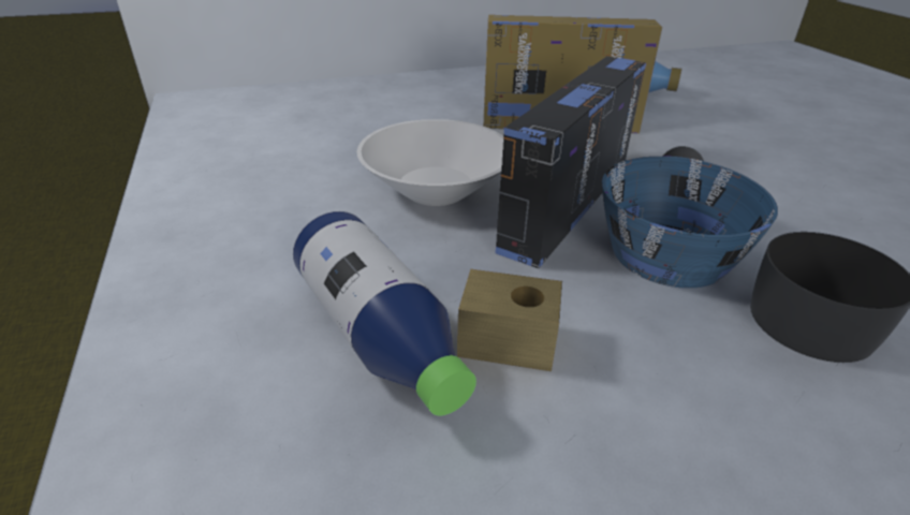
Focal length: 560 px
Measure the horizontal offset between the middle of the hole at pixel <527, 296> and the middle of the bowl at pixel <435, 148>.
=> 218 mm
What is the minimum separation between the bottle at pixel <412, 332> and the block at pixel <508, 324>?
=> 5 mm
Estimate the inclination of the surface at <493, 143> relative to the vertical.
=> 41°
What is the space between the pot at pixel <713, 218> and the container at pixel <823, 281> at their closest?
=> 6 mm
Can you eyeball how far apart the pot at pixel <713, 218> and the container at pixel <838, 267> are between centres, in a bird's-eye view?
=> 110 mm
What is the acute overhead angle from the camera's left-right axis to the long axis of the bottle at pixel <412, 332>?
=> 57°
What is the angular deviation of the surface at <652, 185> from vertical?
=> 17°
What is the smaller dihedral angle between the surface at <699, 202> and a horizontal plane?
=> 71°
